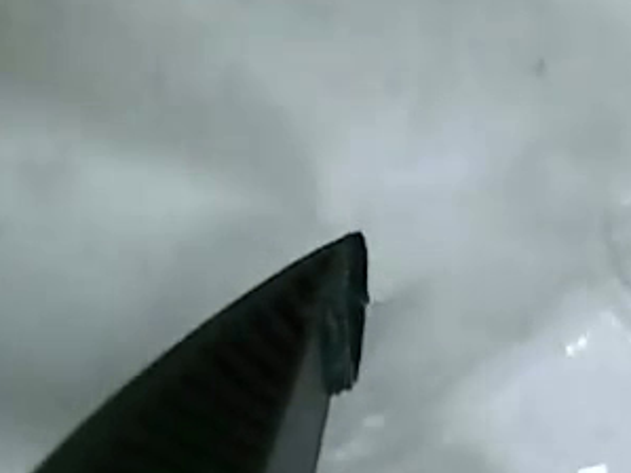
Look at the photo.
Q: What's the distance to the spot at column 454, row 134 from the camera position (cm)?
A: 12.6
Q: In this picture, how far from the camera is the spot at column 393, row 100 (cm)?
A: 12.4
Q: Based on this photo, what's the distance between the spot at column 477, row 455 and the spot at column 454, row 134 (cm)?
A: 6.9
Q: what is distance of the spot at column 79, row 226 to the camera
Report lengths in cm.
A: 14.7
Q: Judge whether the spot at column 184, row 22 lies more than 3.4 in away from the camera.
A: yes
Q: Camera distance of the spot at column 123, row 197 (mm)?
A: 142
